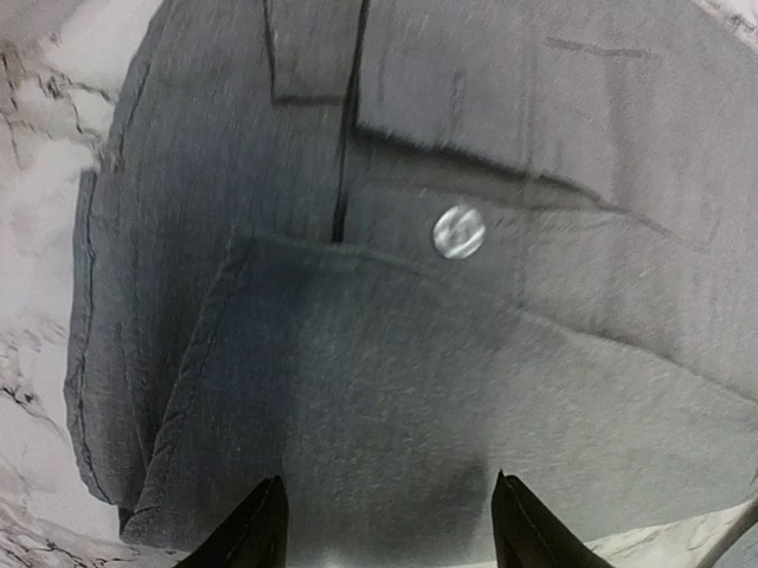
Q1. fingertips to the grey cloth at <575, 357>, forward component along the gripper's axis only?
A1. 3.6cm

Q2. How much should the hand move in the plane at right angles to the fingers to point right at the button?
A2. Right: 1.9cm and up: 5.7cm

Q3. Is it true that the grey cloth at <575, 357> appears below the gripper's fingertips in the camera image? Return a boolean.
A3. False

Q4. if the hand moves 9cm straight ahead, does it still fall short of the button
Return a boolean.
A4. False

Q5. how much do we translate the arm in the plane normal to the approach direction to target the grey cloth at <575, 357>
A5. Right: 5.9cm and up: 1.9cm

